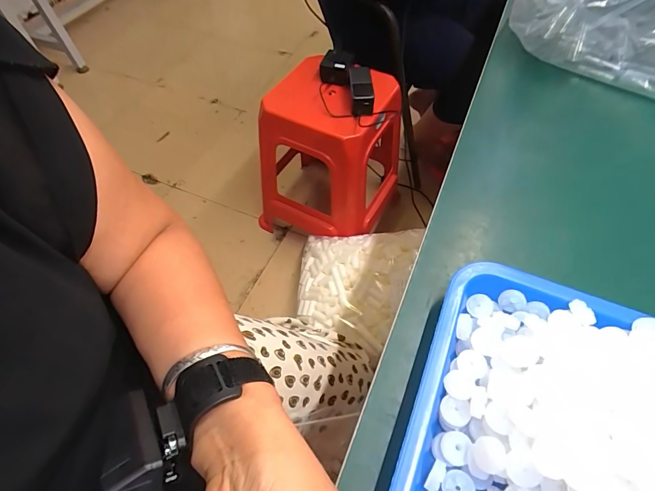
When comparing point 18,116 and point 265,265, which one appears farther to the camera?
point 265,265

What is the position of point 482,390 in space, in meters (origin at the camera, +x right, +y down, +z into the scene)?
(0.110, 0.103, 0.257)

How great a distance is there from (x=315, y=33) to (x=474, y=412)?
269.4 centimetres

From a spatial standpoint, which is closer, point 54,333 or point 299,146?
point 54,333

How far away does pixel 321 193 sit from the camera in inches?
57.35

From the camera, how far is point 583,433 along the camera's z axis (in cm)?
22.6

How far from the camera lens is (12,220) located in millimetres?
195

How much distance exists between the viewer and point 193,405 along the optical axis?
0.679ft

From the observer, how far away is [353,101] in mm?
917

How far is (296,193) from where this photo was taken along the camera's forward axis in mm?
1479

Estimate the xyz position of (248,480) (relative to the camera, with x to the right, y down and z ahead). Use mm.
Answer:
(-40, 118, 183)

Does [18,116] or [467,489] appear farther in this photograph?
[467,489]

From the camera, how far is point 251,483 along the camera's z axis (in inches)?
7.08

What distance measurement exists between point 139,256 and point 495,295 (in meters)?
0.298

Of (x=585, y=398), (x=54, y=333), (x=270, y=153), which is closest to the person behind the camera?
(x=54, y=333)

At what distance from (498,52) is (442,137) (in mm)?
936

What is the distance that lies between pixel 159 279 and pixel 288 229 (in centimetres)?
105.5

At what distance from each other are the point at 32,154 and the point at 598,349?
1.264ft

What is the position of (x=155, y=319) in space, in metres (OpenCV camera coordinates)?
(-0.123, 0.053, 0.259)

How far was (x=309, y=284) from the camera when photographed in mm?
1001

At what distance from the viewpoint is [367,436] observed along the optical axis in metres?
0.270

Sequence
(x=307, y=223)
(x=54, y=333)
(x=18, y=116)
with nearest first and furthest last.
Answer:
(x=18, y=116) → (x=54, y=333) → (x=307, y=223)

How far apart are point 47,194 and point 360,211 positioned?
0.965 m
